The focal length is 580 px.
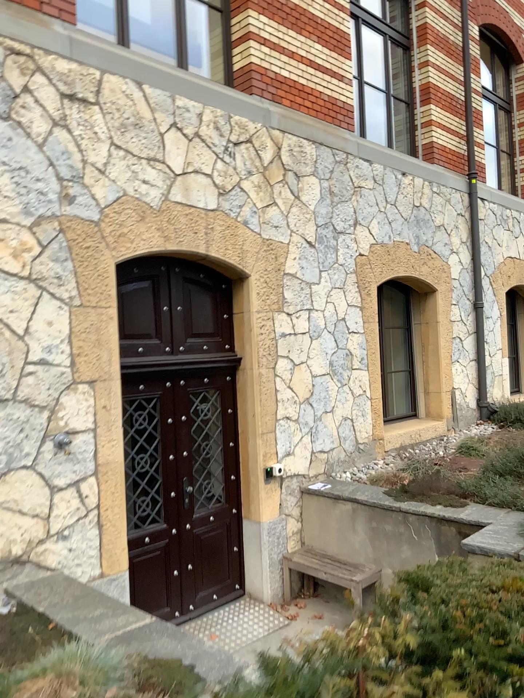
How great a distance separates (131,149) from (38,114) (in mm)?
691

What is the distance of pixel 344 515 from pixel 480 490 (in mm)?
1143

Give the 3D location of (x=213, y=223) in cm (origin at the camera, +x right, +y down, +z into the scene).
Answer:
(-39, -96, 471)

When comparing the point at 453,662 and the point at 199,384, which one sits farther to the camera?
the point at 199,384

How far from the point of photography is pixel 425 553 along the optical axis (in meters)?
4.41

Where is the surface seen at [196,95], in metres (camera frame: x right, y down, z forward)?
(-0.51, -1.94, 4.56)

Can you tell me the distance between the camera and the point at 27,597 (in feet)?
10.3

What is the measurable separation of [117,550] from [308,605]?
66.7 inches

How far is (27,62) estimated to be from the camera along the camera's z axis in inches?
144

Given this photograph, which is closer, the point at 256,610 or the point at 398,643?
the point at 398,643

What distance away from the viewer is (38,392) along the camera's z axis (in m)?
3.62

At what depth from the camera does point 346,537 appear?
4.96m

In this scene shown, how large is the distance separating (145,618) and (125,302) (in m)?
2.24

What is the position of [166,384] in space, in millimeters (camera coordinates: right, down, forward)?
(-761, 348, 4672)

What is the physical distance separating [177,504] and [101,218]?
92.2 inches

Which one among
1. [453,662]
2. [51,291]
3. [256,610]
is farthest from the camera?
[256,610]

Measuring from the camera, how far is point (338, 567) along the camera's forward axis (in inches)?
190

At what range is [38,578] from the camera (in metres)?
3.28

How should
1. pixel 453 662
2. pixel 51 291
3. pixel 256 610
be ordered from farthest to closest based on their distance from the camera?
pixel 256 610
pixel 51 291
pixel 453 662

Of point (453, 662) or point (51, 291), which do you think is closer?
point (453, 662)

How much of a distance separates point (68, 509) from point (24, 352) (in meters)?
1.06

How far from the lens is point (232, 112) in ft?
16.0

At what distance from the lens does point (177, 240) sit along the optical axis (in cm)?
446
